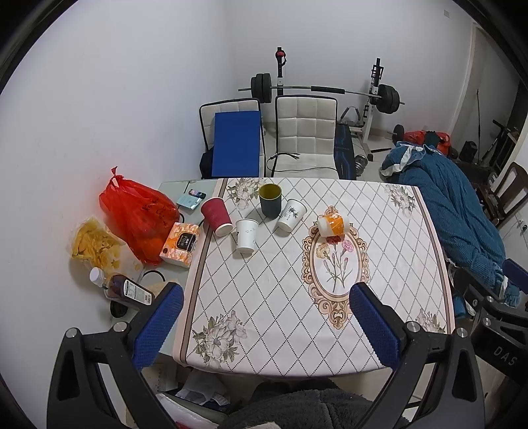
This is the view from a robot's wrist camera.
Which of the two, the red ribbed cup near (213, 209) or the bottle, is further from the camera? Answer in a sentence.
The red ribbed cup is deeper.
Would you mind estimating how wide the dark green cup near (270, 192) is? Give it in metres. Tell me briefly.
Around 0.064 m, I'd say.
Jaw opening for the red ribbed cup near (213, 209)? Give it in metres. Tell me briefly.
Roughly 0.070 m.
